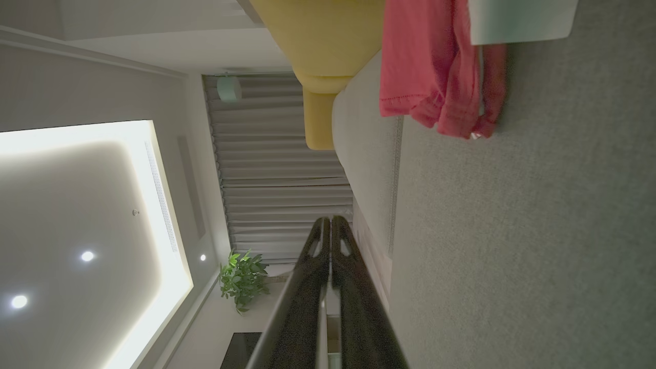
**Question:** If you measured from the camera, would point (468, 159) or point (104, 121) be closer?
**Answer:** point (468, 159)

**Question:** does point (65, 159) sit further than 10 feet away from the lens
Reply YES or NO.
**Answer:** NO.

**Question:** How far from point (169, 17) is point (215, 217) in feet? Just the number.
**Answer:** 9.4

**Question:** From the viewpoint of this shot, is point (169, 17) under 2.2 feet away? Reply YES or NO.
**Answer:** NO.

